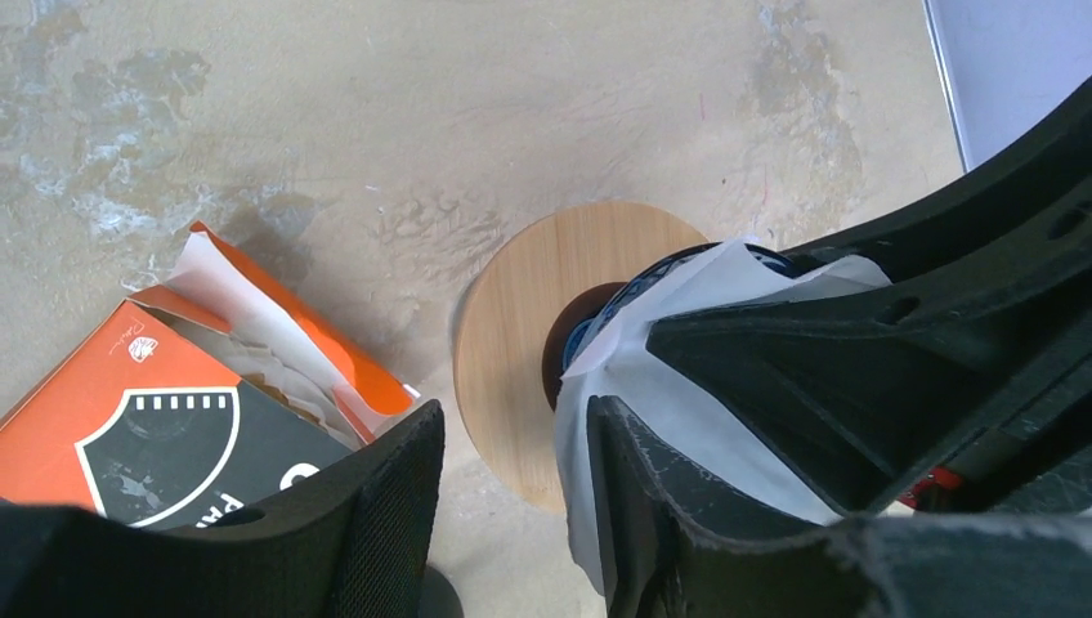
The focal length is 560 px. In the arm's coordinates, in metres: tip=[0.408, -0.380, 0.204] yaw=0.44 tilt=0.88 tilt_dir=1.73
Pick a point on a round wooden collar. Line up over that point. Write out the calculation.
Round wooden collar: at (589, 247)
Going straight down, the gripper lands at: (489, 383)
Error right in the image: about 0.035 m
Error up in the image: about 0.048 m
Image right, in the arm's axes = (cos(yaw), sin(yaw)) = (cos(0.44), sin(0.44)) = (0.905, 0.426)
Image up, in the arm's axes = (-sin(yaw), cos(yaw)) = (-0.426, 0.905)
Move = error right * image right + error up * image up = 0.035 * (0.905, 0.426) + 0.048 * (-0.426, 0.905) = (0.011, 0.058) m
Target = tip + move = (0.408, -0.380) + (0.011, 0.058) = (0.419, -0.322) m
Length of the move = sqrt(0.011^2 + 0.058^2) = 0.059 m
Lined up already (within 0.02 m)? 0.059 >= 0.02, so no
